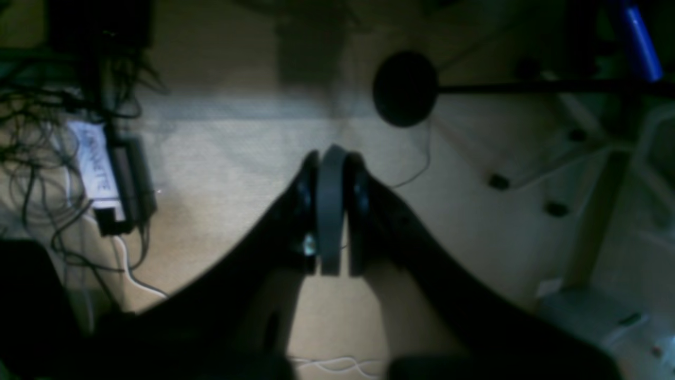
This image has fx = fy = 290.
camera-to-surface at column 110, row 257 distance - 14.4 inches.
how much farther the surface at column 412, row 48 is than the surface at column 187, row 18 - 4.3 inches.
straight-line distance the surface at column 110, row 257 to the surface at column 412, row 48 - 19.9 inches.
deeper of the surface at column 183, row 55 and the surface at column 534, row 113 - The surface at column 534, row 113.
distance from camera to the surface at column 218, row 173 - 15.2 inches.
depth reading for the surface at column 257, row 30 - 13.9 inches.
